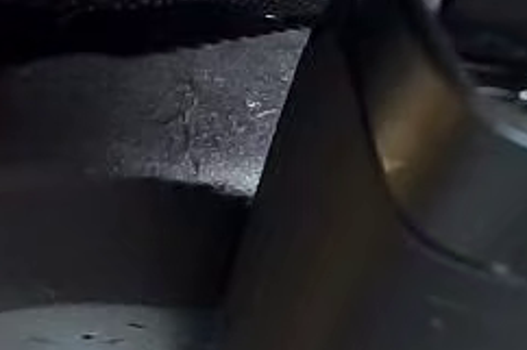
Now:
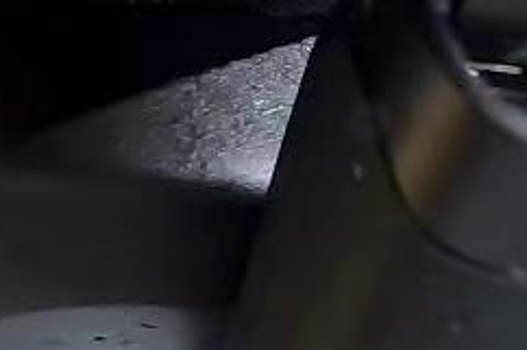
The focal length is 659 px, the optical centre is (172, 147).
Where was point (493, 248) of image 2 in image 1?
on the gripper
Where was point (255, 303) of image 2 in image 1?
on the gripper
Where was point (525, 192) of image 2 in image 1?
on the gripper
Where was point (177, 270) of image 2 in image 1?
on the gripper
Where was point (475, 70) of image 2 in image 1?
on the gripper
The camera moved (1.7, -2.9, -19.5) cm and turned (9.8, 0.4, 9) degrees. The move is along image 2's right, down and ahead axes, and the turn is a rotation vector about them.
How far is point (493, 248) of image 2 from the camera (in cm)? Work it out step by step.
Match in image 1: it moves with the camera, so can't triangulate
Depth by eye ≈ 5.6 cm
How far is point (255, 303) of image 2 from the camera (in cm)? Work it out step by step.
Match in image 1: it moves with the camera, so can't triangulate
Depth by eye ≈ 8.3 cm
